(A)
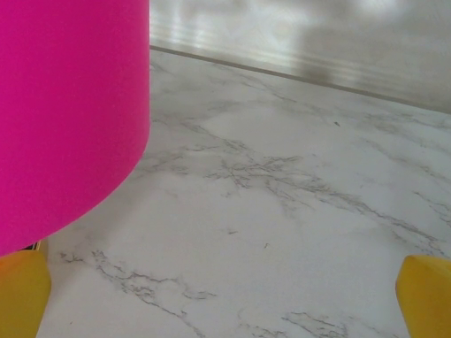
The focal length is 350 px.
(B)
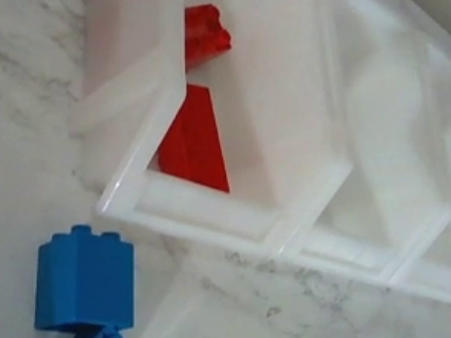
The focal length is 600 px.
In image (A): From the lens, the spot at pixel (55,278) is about 19.6cm away.
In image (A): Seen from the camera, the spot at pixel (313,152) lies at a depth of 33.5cm.
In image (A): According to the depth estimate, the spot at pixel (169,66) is 42.8cm from the camera.
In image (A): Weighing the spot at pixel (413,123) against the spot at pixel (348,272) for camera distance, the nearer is the spot at pixel (348,272).
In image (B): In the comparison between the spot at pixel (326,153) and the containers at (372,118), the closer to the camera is the spot at pixel (326,153).
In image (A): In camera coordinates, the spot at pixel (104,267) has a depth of 20.7cm.
